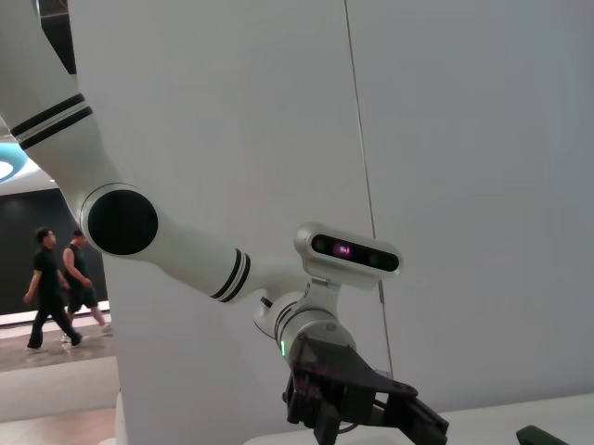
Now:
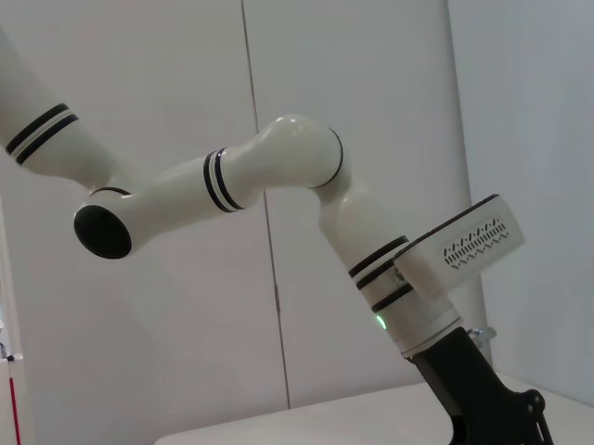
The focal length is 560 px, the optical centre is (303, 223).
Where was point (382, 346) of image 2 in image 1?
[514, 349]
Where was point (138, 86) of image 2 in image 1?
[223, 55]
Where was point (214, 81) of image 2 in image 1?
[305, 42]
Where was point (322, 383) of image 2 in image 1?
[438, 389]
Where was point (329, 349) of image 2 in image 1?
[446, 350]
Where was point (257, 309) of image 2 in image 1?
[358, 300]
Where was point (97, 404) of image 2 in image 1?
[189, 397]
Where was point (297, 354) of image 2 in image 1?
[406, 354]
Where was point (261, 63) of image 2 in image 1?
[358, 17]
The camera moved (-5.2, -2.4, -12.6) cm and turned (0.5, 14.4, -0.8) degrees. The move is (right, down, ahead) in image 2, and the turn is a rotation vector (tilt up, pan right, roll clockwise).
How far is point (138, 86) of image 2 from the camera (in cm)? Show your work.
Match in image 1: (223, 55)
Lens distortion: small
With the camera's turn undone = (223, 55) rotated by (-0.5, -14.4, 0.8) degrees = (74, 46)
Disparity in x = 74 - 138 = -64 px
Pixels from centre = 74 - 303 = -229 px
Depth = (focal length * move right - pixels from centre * move ahead) / disparity = (560 * (-5.2) - (-229) * (-12.6)) / (-64) = (-2912 - 2885.4) / (-64) = -5797.4 / (-64) = 90.6 cm
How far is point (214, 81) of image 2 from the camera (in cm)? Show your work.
Match in image 1: (305, 42)
Lens distortion: small
With the camera's turn undone = (305, 42) rotated by (-0.5, -14.4, 0.8) degrees = (164, 41)
Disparity in x = 164 - 214 = -50 px
Pixels from centre = 164 - 303 = -139 px
Depth = (focal length * move right - pixels from centre * move ahead) / disparity = (560 * (-5.2) - (-139) * (-12.6)) / (-50) = (-2912 - 1751.4) / (-50) = -4663.4 / (-50) = 93.3 cm
